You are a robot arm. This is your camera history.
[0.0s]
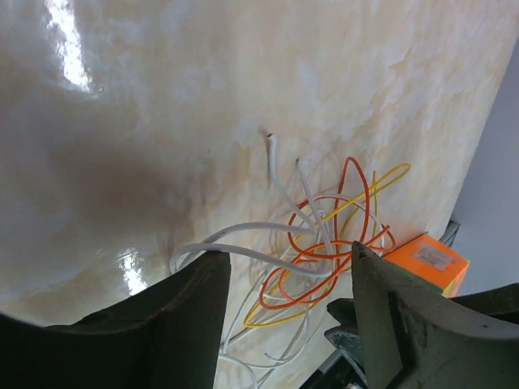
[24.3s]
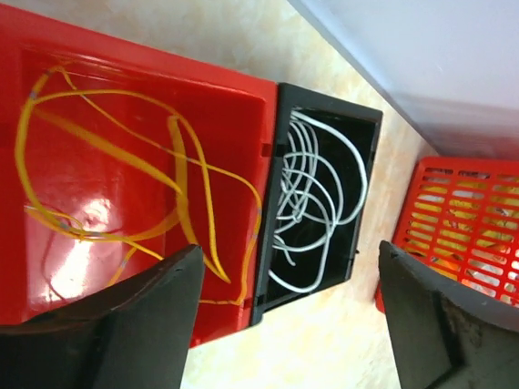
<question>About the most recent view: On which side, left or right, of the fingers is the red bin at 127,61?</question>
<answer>Easy: left.</answer>
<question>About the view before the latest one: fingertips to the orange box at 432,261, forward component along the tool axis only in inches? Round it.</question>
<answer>5 inches from the fingertips.</answer>
